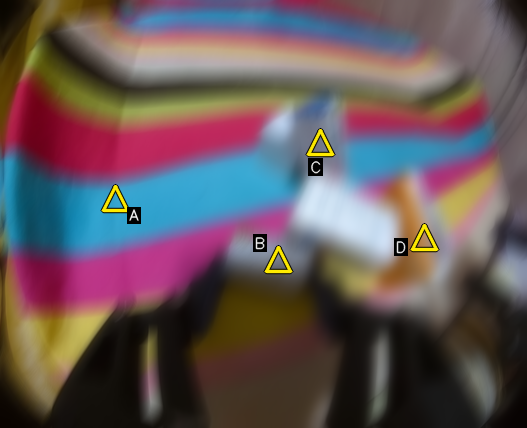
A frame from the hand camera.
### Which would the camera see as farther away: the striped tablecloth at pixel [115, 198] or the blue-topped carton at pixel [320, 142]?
the striped tablecloth

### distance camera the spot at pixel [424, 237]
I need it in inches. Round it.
4 in

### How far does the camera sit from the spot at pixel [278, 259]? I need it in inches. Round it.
4 in

